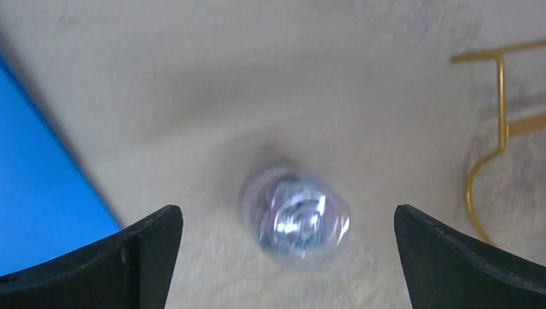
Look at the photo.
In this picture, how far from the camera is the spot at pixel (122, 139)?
22.0 cm.
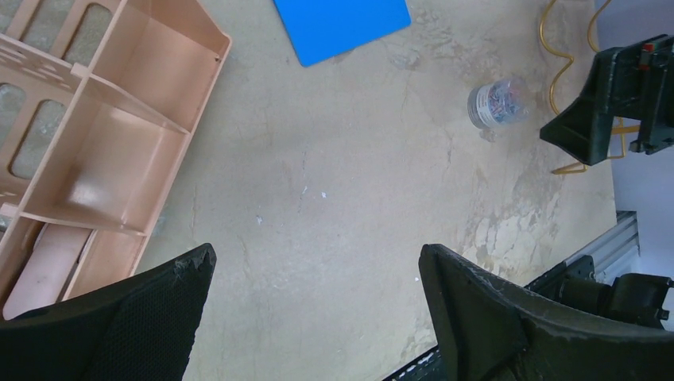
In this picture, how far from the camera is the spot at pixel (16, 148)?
23.2 cm.
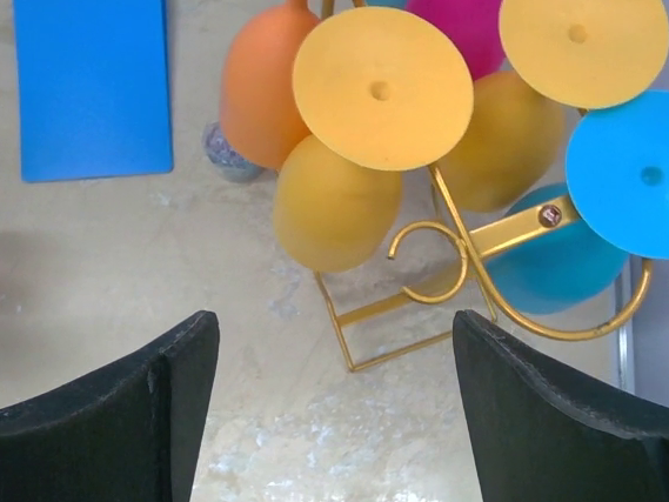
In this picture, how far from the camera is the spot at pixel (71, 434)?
6.8 cm.
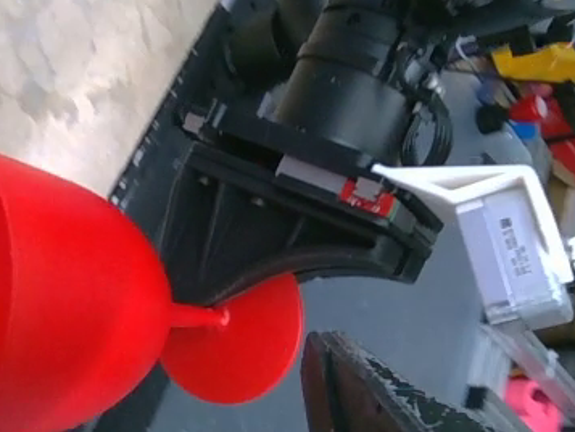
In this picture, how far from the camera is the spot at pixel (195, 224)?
30.8 cm.
